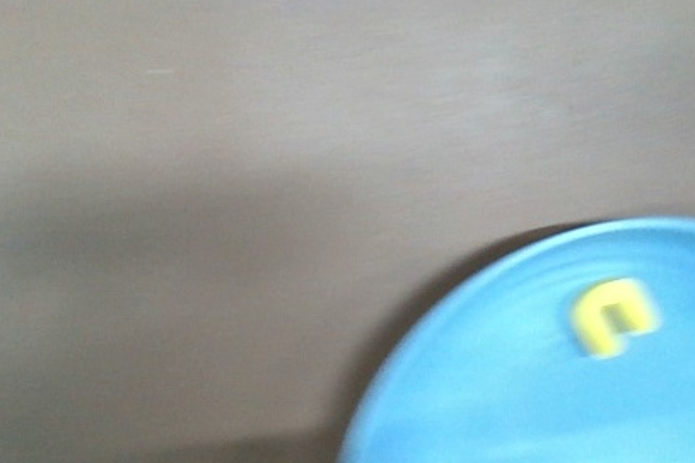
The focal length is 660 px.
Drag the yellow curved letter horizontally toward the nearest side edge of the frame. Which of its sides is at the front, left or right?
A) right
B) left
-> A
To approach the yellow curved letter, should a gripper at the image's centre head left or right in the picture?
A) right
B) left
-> A
